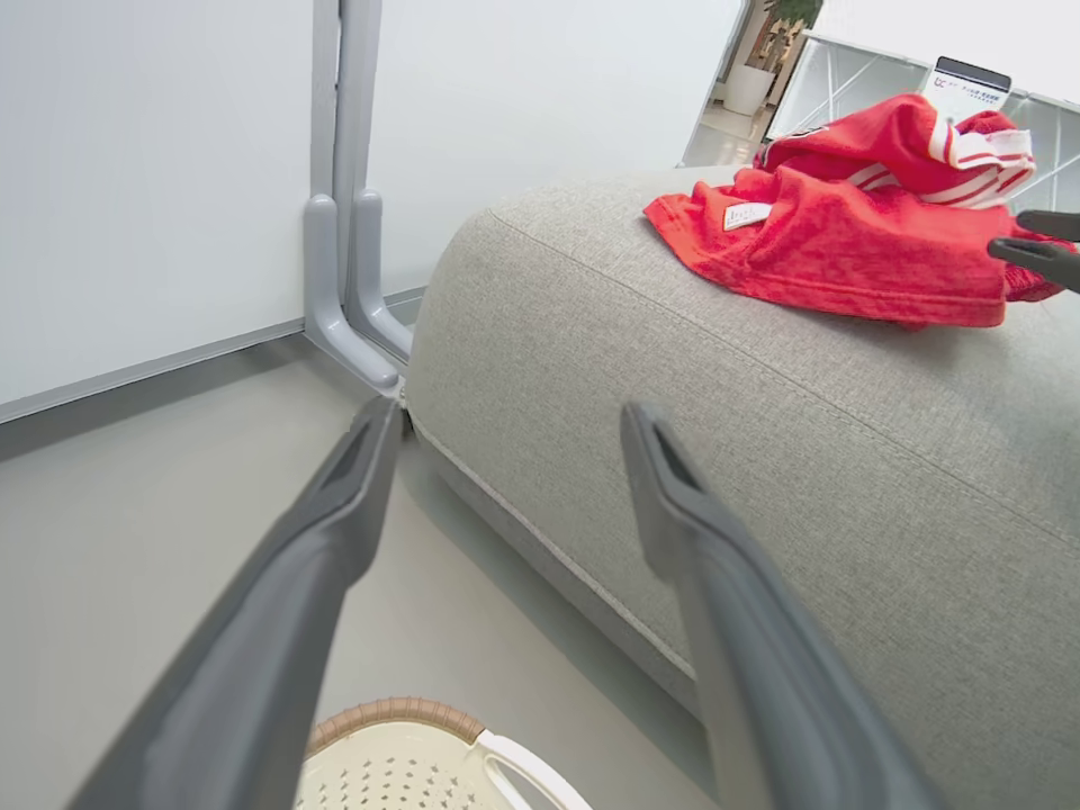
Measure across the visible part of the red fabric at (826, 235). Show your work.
Actual size ≈ 19.3 cm
Edge pixels: (686, 265), (1002, 199)
Apparent size = √((1002 - 686)² + (265 - 199)²) = 323 px
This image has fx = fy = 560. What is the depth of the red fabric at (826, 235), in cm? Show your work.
Distance = focal length × actual size / apparent size = 560 × 19.3 / 323 = 33.5 cm
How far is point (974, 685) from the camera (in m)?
0.267
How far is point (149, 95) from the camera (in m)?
0.454
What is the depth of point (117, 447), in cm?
57.3
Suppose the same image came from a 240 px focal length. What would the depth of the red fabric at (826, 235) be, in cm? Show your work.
Distance = focal length × actual size / apparent size = 240 × 19.3 / 323 = 14.3 cm
